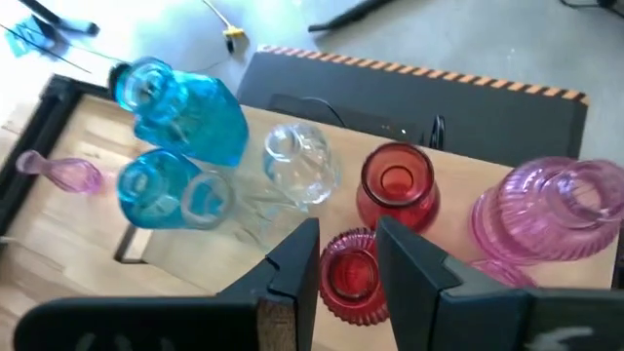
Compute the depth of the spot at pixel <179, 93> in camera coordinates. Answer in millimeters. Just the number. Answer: 252
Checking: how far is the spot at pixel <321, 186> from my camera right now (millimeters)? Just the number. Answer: 283
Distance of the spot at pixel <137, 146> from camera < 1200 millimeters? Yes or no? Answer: yes
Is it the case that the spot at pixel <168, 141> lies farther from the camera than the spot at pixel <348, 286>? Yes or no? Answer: yes
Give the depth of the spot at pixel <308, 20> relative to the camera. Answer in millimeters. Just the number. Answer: 1657
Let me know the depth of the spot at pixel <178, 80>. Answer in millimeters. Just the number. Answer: 256
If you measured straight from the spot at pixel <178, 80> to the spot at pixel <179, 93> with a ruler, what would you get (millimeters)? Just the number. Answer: 13
